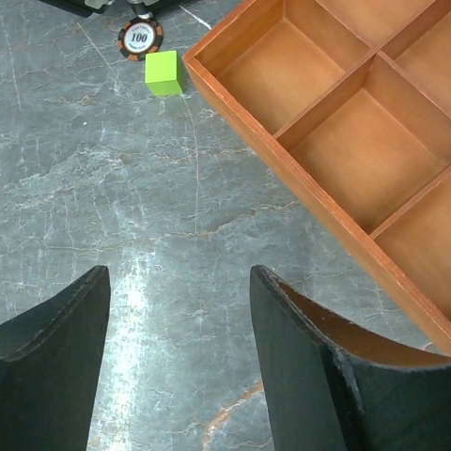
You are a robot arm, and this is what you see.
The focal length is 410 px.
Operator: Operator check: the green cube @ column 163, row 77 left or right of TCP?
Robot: Left
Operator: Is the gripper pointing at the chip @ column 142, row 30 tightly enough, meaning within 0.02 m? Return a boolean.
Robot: False
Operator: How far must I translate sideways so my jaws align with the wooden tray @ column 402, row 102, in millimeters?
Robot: 146 mm right
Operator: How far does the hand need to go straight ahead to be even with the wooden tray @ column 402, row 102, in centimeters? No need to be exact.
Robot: About 15 cm
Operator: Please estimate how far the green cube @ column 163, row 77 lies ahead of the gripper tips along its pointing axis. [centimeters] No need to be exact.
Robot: About 20 cm
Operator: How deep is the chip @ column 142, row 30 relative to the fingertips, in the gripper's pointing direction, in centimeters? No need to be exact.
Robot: About 26 cm
